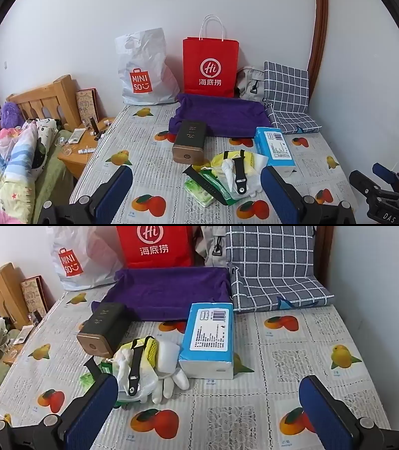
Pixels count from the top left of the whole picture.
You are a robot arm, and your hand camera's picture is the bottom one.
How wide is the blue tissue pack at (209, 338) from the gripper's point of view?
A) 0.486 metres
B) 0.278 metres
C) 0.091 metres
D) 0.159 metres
C)
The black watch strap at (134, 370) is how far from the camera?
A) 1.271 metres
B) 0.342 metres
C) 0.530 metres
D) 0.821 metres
B)
